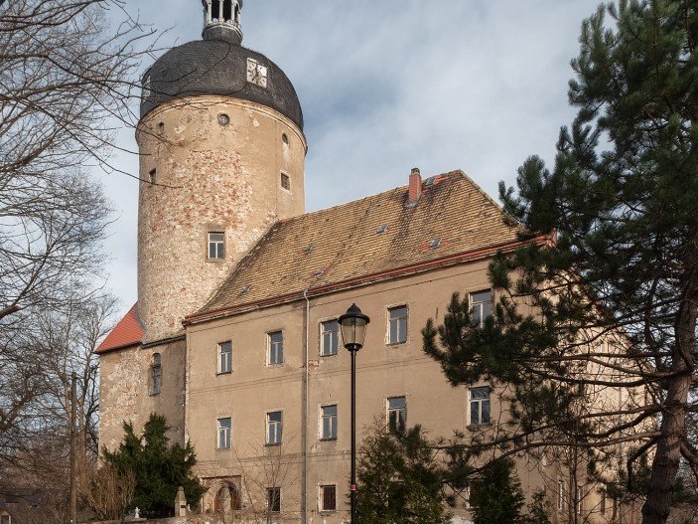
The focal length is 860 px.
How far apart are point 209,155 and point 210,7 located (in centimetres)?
904

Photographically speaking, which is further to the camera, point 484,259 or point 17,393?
point 484,259

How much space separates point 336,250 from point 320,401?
5.40 meters

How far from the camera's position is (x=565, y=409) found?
11.8 m

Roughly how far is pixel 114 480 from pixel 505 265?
1980 cm

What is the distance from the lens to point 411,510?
47.9 ft

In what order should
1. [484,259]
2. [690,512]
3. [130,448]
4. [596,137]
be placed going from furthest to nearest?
[130,448]
[484,259]
[690,512]
[596,137]

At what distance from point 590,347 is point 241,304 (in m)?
18.9

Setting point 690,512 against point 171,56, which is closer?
point 690,512

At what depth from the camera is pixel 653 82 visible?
1045 centimetres

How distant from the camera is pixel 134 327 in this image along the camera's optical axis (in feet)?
112

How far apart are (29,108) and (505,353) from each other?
274 inches

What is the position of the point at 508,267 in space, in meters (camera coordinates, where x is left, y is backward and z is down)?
(-2.19, -11.78, 0.08)

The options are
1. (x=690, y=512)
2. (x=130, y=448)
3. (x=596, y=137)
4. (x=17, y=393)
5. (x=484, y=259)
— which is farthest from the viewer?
(x=130, y=448)

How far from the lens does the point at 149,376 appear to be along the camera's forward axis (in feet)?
108

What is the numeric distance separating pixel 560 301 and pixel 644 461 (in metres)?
3.78

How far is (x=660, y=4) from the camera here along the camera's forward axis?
10700 mm

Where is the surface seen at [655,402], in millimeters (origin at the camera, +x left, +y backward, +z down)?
(-4277, -12085, 1950)

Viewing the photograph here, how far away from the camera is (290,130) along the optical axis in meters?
35.6

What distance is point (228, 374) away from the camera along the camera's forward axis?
98.0ft

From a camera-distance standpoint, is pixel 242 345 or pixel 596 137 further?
pixel 242 345

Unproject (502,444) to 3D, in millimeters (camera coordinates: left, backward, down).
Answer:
(-2168, -12203, 2574)

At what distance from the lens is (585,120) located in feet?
37.9
